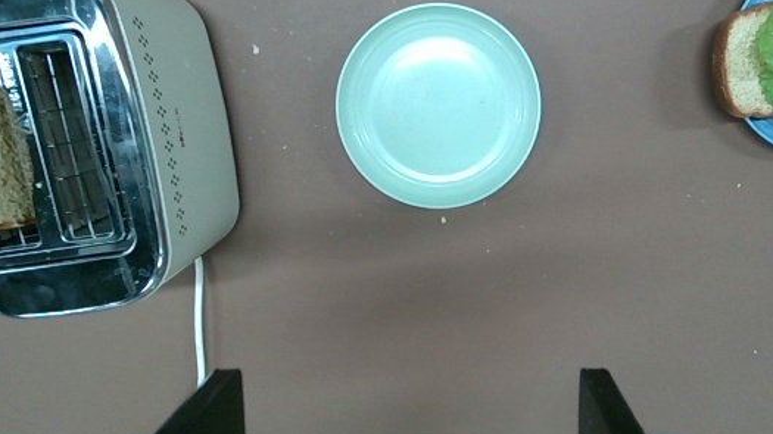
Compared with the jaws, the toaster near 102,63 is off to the left.
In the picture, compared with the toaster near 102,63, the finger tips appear lower.
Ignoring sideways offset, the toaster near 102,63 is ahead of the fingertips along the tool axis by 9 inches.
